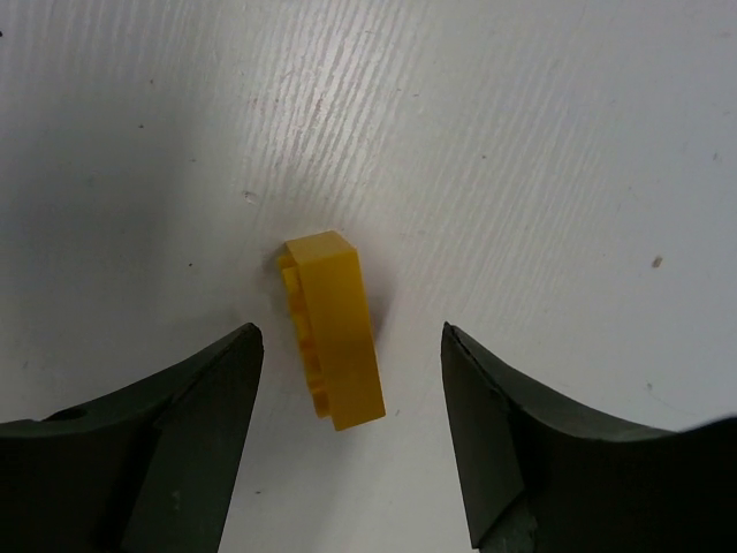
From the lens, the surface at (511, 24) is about 0.165 metres away.
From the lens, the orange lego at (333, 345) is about 0.148 metres away.
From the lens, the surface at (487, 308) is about 0.200 metres away.
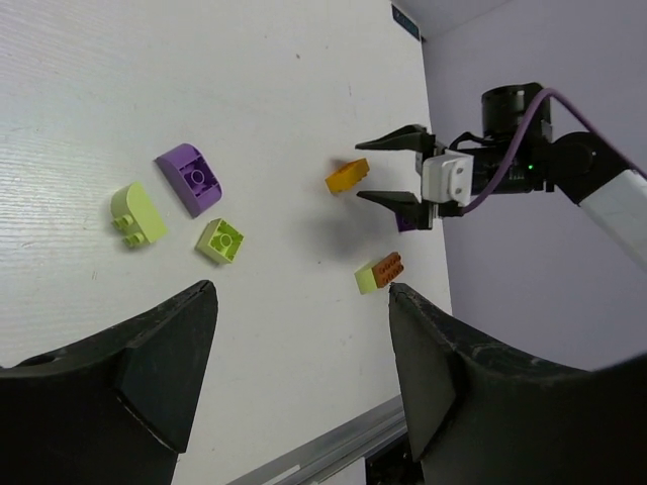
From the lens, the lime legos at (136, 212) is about 0.307 metres away.
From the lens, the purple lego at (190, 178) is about 0.358 metres away.
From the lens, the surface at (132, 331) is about 0.093 metres away.
